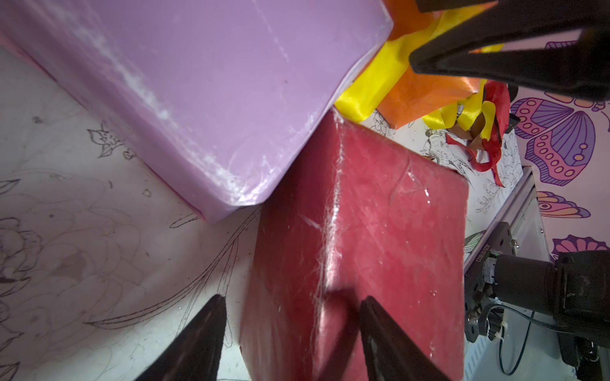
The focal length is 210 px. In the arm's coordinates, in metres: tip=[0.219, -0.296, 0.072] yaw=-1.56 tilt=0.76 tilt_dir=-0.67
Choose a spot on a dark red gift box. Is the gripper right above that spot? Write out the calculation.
Dark red gift box: pixel (361, 228)
Going straight down, the gripper lands at: (294, 307)
Gap right in the picture ≈ 0.027 m
Gap up in the picture ≈ 0.033 m
Picture right, in the arm's axes = (cos(yaw), sin(yaw)) = (cos(-1.56), sin(-1.56)) = (0.011, -1.000)
Picture up, in the arm's axes = (-sin(yaw), cos(yaw)) = (1.000, 0.011)
Move = gap right × picture right + gap up × picture up = 0.027 × (0.011, -1.000) + 0.033 × (1.000, 0.011) = (0.033, -0.027) m
New position = tip + move = (0.219, -0.296) + (0.033, -0.027) = (0.252, -0.323) m
Distance to move = √(0.033² + (-0.027)²) = 0.043 m
Lined up (within 0.02 m)? 0.043 ≥ 0.02, so no
